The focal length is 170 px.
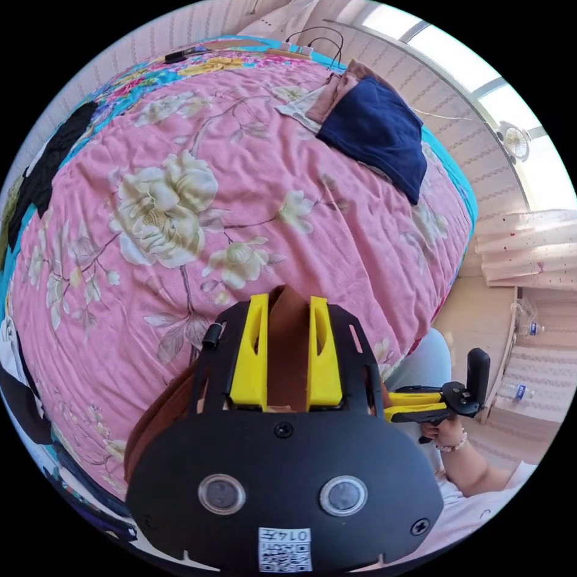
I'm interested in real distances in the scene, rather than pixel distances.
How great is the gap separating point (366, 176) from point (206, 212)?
270 millimetres

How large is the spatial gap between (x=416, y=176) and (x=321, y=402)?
0.44 m

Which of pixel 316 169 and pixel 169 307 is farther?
pixel 316 169

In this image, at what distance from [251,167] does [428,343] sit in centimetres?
50.2

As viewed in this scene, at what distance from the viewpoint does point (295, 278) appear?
0.21 meters

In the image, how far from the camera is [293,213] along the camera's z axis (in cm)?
21.1

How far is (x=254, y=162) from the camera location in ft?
0.69

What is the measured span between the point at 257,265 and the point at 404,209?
11.99 inches

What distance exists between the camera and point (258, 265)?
200 millimetres

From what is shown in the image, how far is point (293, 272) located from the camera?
0.679ft

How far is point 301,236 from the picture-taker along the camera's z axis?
20.9 cm

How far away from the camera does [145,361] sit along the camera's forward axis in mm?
164

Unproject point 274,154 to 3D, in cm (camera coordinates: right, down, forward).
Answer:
(-2.2, -20.8, 21.9)

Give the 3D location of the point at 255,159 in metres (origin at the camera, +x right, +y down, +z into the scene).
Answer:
(-0.049, -0.193, 0.212)

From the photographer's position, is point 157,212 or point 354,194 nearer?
point 157,212

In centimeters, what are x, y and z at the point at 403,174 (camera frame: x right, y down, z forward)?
(23.0, -23.2, 25.6)

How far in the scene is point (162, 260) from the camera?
0.18 metres

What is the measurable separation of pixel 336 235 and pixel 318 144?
185 mm

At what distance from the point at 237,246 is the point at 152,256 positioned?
0.389ft

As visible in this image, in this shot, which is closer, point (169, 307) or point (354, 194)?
point (169, 307)

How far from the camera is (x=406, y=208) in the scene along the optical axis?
0.28 m
